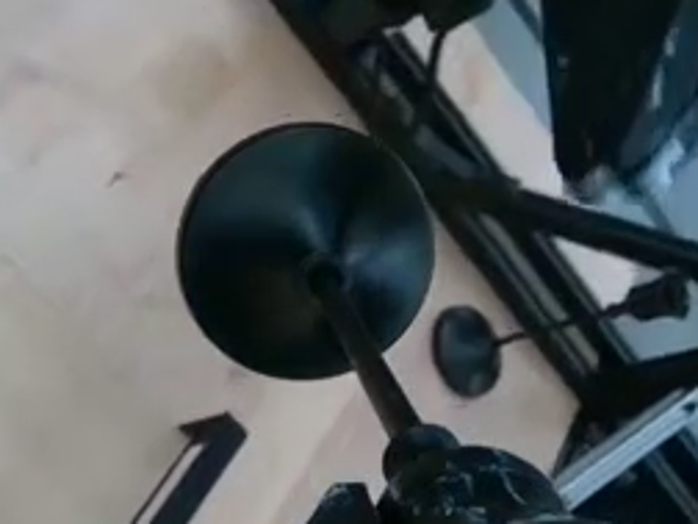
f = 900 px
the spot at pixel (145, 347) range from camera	48.7 cm.
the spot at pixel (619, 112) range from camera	12.7 cm.
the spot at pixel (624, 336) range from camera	76.3 cm.
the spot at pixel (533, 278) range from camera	72.8 cm.
